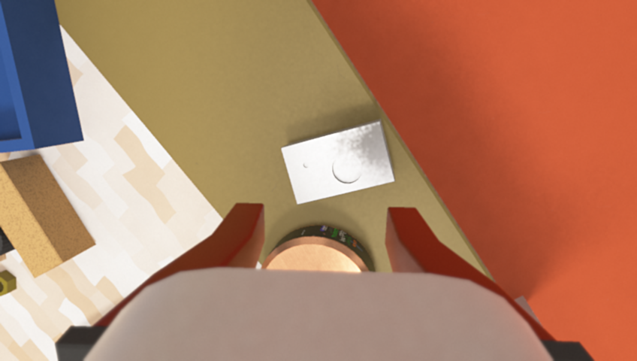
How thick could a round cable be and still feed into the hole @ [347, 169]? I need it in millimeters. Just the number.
21
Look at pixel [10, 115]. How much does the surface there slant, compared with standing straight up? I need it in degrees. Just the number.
90
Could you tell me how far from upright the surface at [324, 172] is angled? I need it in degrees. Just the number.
90
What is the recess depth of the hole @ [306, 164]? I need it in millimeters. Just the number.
3
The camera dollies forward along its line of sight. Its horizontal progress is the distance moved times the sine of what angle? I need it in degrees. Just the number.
15
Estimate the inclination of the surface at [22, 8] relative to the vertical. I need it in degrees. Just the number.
0
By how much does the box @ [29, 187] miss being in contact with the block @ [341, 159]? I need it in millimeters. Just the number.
181
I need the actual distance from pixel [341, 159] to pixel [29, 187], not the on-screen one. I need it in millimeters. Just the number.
236
